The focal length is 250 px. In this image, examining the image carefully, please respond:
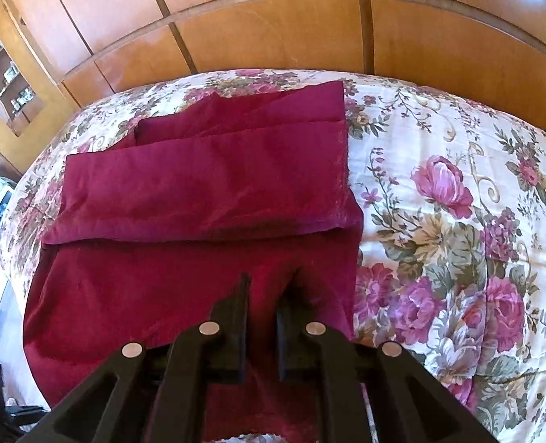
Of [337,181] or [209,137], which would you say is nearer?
[337,181]

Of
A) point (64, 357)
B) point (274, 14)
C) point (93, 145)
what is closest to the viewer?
point (64, 357)

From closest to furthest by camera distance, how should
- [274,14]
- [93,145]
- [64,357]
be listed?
[64,357], [274,14], [93,145]

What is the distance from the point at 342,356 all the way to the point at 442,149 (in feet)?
0.78

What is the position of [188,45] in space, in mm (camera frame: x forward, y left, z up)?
(419, 177, 384)

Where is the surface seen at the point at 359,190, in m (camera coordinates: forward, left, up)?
(0.204, -0.074, 0.026)

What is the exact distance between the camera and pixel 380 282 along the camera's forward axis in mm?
161

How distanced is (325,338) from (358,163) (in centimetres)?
18.3

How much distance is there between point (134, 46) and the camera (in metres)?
0.44

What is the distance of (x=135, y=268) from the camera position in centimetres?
20.2

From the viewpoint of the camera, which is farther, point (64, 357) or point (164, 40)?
point (164, 40)

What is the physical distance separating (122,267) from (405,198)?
0.27 meters

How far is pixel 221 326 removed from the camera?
7.5 cm

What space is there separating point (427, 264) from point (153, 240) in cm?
23.1

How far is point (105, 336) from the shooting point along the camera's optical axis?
17.1 centimetres

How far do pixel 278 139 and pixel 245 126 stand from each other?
0.06 metres

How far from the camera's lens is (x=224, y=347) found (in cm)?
7.0

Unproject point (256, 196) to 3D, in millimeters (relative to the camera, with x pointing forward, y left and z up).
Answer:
(191, 13, 19)

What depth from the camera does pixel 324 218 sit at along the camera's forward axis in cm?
16.6

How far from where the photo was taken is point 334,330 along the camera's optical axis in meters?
0.07

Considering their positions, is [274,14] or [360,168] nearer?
[360,168]

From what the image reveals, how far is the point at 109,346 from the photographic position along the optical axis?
0.17m

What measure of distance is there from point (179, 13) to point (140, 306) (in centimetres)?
52.8
